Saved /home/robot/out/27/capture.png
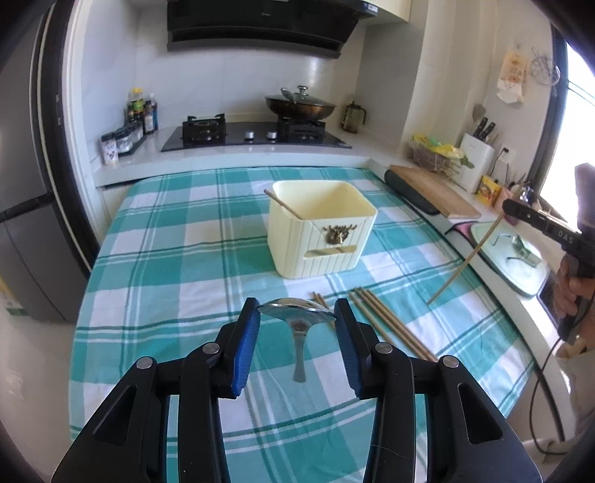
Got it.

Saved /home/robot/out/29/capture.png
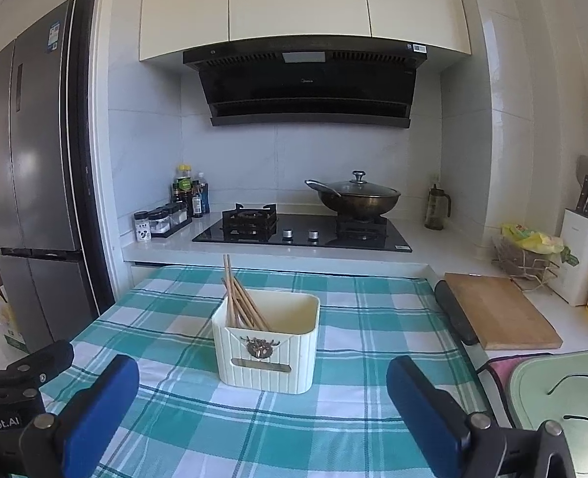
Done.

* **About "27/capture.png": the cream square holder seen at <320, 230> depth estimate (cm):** 34
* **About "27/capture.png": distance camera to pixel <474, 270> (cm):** 46
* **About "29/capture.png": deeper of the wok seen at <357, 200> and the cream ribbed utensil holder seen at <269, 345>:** wok
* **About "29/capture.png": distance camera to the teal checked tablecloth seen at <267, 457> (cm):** 32
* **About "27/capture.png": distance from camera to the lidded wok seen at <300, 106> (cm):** 79
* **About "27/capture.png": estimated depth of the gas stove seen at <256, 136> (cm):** 84
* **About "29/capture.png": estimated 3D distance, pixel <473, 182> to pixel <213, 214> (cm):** 115
